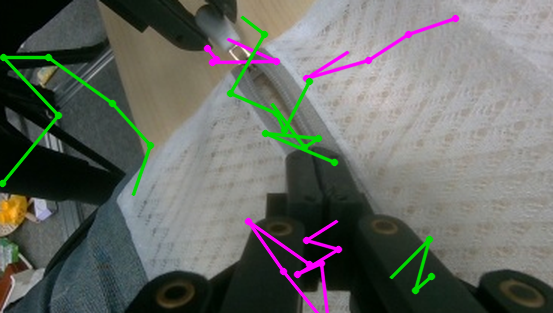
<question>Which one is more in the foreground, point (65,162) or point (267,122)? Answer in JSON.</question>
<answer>{"result": "point (267,122)"}</answer>
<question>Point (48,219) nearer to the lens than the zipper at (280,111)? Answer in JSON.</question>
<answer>{"result": false}</answer>
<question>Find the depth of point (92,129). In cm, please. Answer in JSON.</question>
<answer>{"result_cm": 116.5}</answer>
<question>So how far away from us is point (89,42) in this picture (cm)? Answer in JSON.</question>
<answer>{"result_cm": 125.9}</answer>
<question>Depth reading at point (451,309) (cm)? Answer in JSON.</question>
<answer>{"result_cm": 4.4}</answer>
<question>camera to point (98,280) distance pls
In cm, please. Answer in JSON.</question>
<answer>{"result_cm": 20.4}</answer>
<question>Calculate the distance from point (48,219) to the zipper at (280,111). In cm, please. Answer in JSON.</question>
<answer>{"result_cm": 135.9}</answer>
